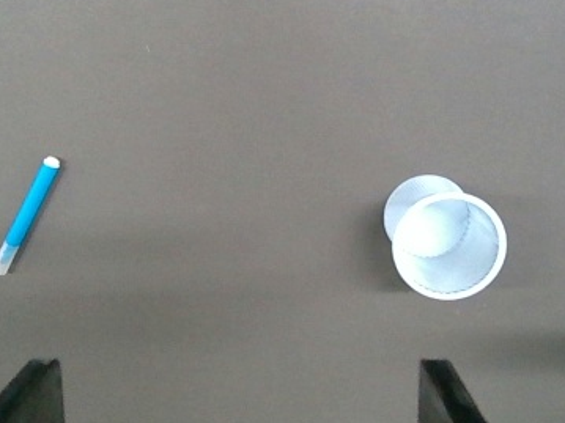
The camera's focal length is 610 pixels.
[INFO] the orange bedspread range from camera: Not in view.
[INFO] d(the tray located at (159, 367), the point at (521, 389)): Not in frame.
